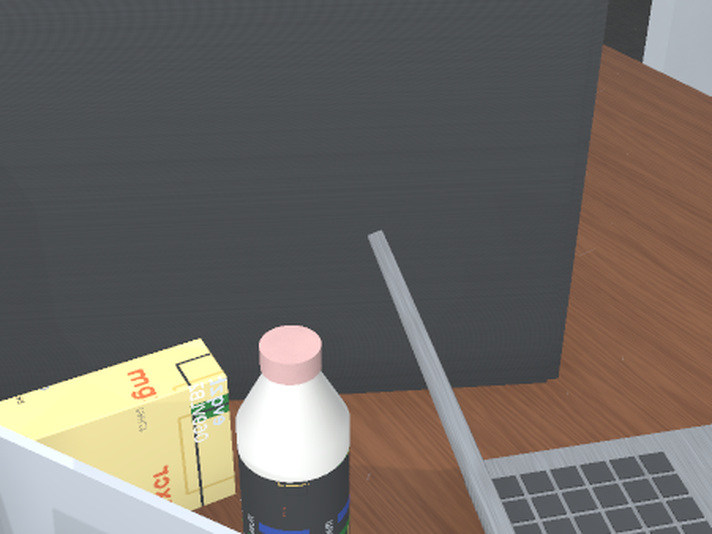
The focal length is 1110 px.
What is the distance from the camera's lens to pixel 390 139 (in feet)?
2.101

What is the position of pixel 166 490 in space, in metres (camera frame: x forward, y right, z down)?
(0.641, -0.108, 0.128)

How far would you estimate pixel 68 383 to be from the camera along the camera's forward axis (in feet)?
2.010

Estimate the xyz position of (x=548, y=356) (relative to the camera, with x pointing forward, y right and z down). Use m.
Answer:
(0.744, 0.128, 0.059)

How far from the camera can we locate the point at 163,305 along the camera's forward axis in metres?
0.692

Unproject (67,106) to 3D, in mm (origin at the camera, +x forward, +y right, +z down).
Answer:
(611, -159, -88)

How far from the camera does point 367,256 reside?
68.5cm

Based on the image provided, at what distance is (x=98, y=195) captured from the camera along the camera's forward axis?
0.644 meters

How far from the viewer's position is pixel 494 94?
630mm

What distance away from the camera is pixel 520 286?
2.325 ft

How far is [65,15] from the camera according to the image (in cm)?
58.1

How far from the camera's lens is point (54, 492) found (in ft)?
1.770
